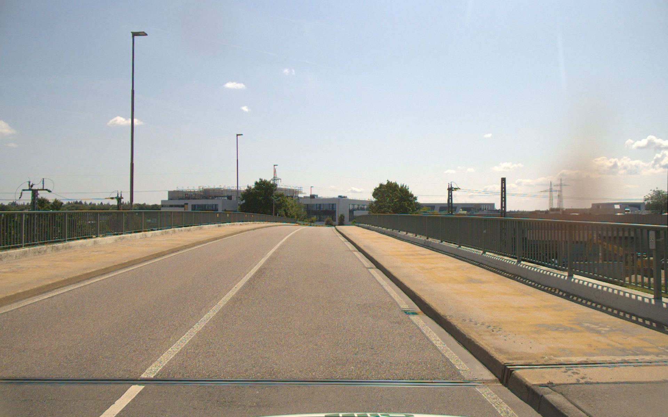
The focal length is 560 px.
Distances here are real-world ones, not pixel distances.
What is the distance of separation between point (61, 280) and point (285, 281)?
13.9 ft

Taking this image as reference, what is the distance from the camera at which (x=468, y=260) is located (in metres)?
14.6

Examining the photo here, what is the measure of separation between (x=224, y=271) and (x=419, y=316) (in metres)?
6.37

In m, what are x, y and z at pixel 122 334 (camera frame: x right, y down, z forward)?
(-2.59, 1.48, 6.72)

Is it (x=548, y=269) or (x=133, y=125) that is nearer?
(x=548, y=269)

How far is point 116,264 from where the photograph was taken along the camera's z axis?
13.5 metres

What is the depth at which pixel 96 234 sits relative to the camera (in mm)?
19294

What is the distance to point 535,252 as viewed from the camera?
37.4 ft

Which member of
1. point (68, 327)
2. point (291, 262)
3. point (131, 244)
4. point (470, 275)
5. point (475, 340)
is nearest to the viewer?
point (475, 340)

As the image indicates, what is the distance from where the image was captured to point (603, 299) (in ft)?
27.4

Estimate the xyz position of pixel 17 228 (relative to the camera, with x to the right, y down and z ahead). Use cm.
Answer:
(-806, 57, 1408)

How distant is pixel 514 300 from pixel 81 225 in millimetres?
14475

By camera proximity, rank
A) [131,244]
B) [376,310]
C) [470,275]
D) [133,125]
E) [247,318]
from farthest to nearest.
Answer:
[133,125]
[131,244]
[470,275]
[376,310]
[247,318]

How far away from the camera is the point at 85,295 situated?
960 centimetres

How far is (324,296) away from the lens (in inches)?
388

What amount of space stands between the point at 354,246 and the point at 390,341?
52.2ft

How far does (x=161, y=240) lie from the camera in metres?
21.9

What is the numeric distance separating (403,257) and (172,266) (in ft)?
20.6

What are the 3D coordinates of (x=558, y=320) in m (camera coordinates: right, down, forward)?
(2.76, 1.39, 7.08)

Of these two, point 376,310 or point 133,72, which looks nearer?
point 376,310

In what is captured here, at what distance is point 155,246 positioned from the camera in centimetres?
1876

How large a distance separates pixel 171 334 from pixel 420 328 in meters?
3.10

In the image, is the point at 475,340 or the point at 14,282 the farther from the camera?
the point at 14,282
